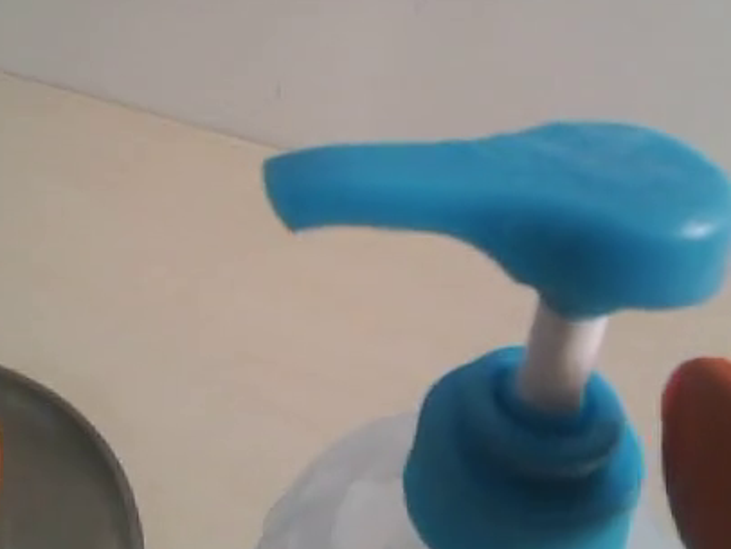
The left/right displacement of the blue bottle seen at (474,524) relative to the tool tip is 1.9cm right.
